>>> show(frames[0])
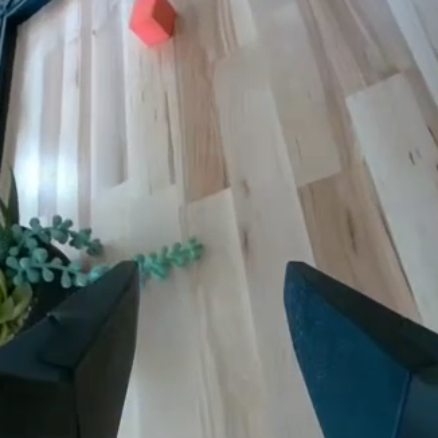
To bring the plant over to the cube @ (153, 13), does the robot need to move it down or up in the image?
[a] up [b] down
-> a
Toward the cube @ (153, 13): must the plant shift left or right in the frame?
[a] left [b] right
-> b
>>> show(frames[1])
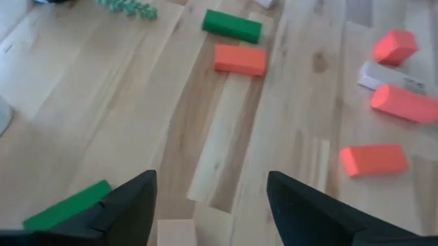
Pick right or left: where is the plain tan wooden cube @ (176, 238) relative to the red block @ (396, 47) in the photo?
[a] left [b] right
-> a
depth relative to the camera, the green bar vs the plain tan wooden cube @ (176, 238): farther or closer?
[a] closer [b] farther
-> b
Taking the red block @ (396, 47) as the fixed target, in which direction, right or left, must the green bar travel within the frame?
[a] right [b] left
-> a
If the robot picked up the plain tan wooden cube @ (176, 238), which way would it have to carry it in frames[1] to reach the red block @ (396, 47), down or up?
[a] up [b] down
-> a
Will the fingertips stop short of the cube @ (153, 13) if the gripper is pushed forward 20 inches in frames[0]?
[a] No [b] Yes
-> a
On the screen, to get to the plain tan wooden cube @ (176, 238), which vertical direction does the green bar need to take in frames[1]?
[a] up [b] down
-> b
